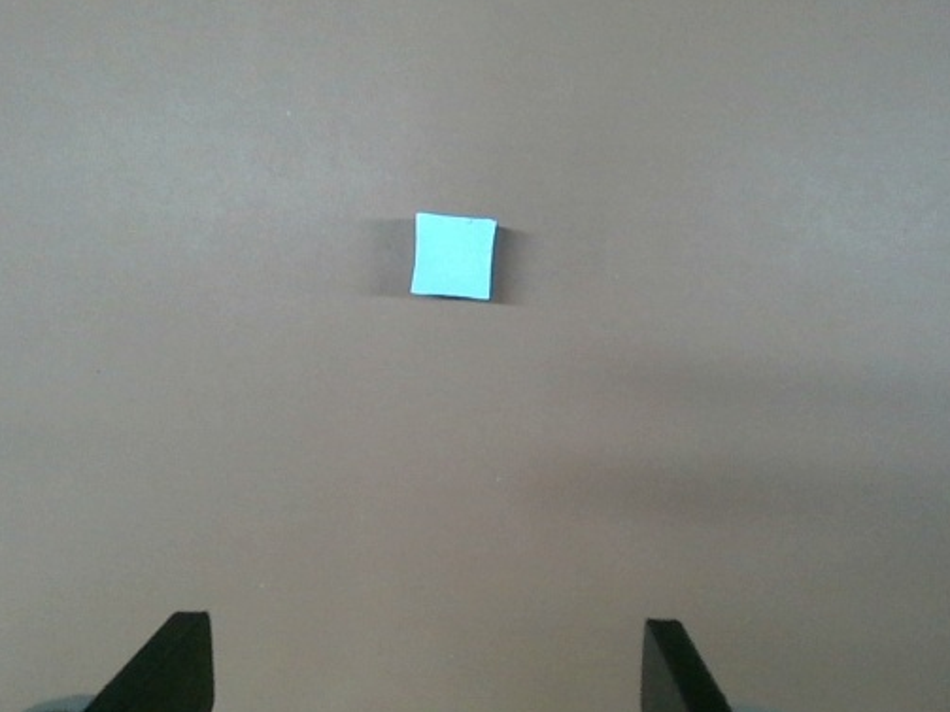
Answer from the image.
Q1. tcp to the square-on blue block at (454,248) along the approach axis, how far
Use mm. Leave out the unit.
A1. 398

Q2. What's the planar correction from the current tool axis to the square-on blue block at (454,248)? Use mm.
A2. left 5 / up 130

